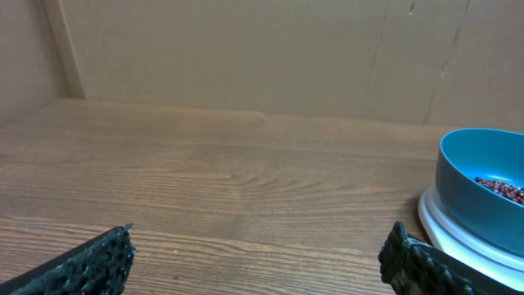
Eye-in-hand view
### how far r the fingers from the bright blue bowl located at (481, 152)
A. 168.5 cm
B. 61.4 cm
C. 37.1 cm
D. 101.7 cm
C. 37.1 cm

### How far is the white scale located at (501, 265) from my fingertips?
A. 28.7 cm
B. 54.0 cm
A. 28.7 cm

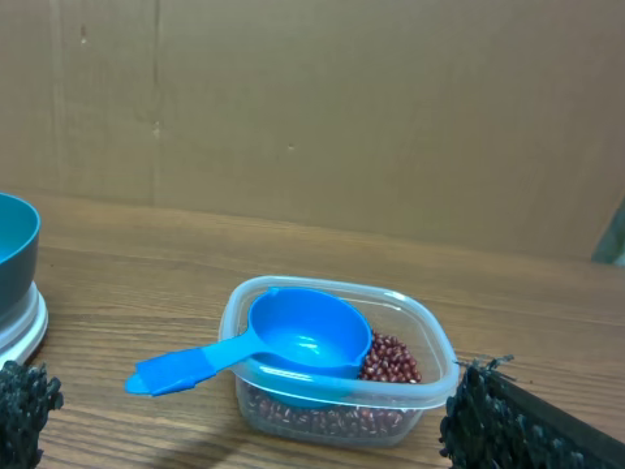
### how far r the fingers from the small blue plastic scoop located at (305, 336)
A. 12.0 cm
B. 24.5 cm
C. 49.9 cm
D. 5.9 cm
B. 24.5 cm

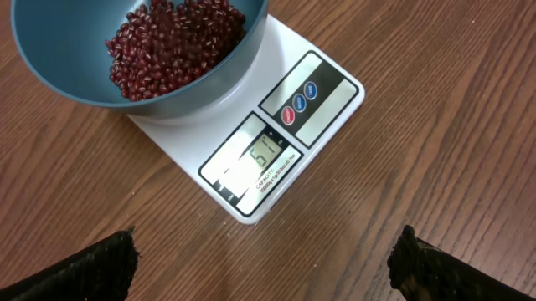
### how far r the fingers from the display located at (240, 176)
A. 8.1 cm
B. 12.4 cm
B. 12.4 cm

